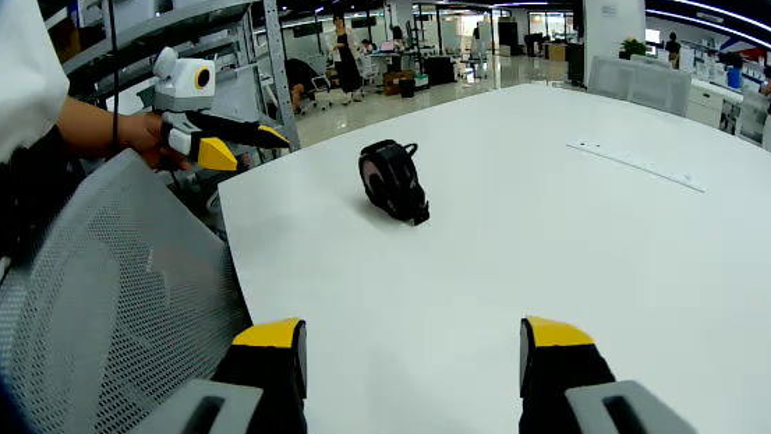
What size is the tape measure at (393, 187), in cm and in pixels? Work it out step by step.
Physical size ≈ 9.7 cm
Endpoints: (385, 140), (399, 219)
Size in the image = √((399 - 385)² + (219 - 140)²) = 80 px
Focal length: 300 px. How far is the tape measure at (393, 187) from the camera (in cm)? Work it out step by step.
Distance from the camera = focal length · physical size / size in the image = 300 · 9.7 / 80 = 36.4 cm
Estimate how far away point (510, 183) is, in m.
0.409
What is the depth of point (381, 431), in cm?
14.0
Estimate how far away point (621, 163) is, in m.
0.428
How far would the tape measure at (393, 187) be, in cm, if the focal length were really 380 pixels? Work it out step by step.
Distance from the camera = focal length · physical size / size in the image = 380 · 9.7 / 80 = 46.1 cm
